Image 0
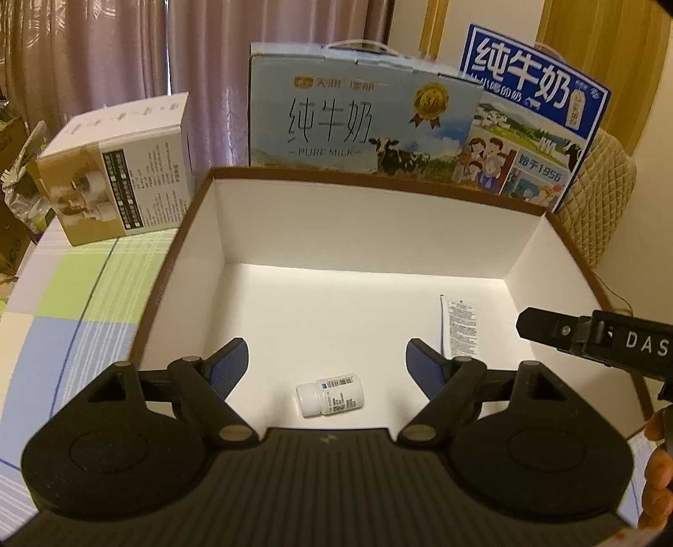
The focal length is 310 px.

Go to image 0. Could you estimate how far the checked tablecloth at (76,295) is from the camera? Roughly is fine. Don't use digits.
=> twenty-six centimetres
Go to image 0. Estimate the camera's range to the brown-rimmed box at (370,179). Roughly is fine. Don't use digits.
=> twenty-six centimetres
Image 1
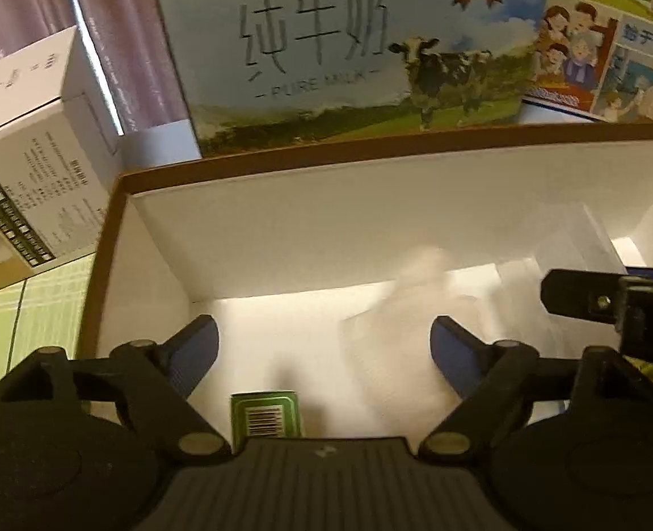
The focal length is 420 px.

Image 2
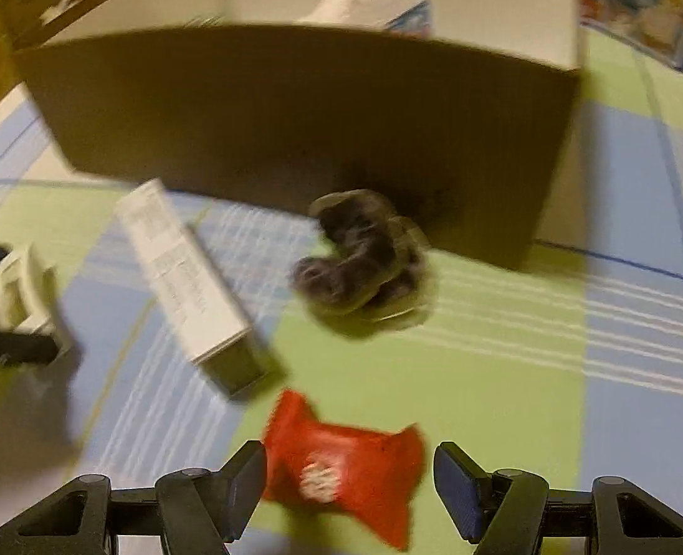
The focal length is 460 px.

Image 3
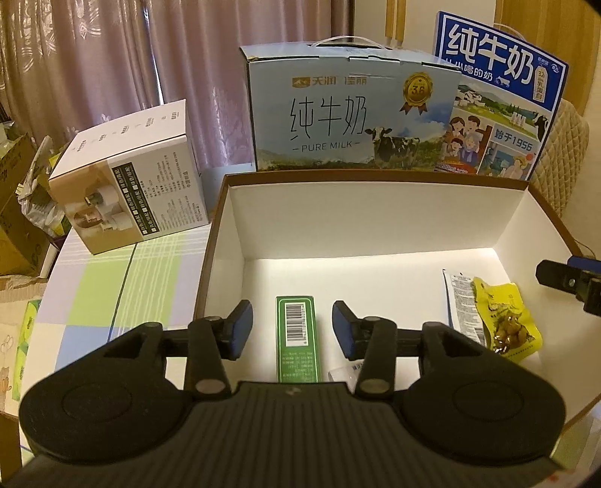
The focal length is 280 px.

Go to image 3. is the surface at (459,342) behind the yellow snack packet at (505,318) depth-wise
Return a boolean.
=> false
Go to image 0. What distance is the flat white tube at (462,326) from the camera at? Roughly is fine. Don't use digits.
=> twenty-nine centimetres
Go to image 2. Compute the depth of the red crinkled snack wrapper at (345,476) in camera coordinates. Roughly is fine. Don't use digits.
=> fifteen centimetres
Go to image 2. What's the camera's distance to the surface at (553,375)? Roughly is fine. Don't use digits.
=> twenty centimetres
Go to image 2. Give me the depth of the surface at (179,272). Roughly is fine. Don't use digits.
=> twenty centimetres
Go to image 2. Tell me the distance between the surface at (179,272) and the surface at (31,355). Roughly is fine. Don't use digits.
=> nine centimetres
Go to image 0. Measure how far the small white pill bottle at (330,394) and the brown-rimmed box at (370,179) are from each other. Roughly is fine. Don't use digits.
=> eighteen centimetres
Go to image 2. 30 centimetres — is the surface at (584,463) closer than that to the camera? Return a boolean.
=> true
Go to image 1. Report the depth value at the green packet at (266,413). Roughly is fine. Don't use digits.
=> seventeen centimetres
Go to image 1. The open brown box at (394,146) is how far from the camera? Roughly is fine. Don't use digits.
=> eighteen centimetres
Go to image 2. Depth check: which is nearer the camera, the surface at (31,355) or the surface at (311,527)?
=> the surface at (311,527)
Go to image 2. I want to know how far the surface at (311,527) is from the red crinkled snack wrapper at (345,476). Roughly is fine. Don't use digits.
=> four centimetres
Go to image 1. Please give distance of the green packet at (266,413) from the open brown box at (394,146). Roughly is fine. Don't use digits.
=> thirteen centimetres
